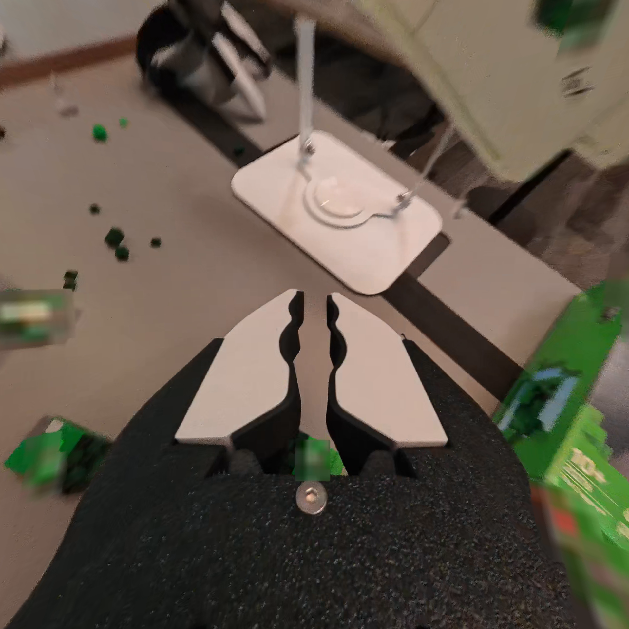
Relative to the camera, the surface at (x=137, y=478) sits at a depth of 55 millimeters.
The distance from the camera to the surface at (x=575, y=322) is 257 millimeters.
Of the surface at (x=444, y=340) and the surface at (x=178, y=437), the shallower in depth is the surface at (x=178, y=437).
Of the surface at (x=403, y=109) and the surface at (x=548, y=257), the shallower in depth is the surface at (x=548, y=257).
Seen from the camera, the surface at (x=355, y=227) lies at a depth of 307 millimeters.
The real-world distance between the surface at (x=403, y=109) and the surface at (x=137, y=478) is approximately 2135 millimeters.
The 3D distance between the surface at (x=548, y=257) and the surface at (x=444, y=340) comes to 1486 millimeters.
